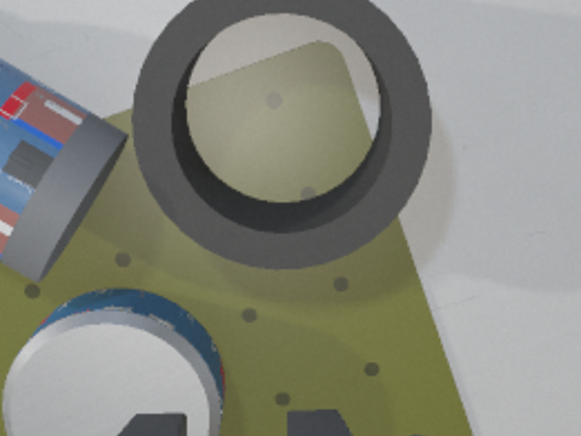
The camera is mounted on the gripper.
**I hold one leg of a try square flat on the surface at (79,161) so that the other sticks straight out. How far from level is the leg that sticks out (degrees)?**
48

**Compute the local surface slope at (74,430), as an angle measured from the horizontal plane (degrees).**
0

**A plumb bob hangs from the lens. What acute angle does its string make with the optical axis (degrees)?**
14

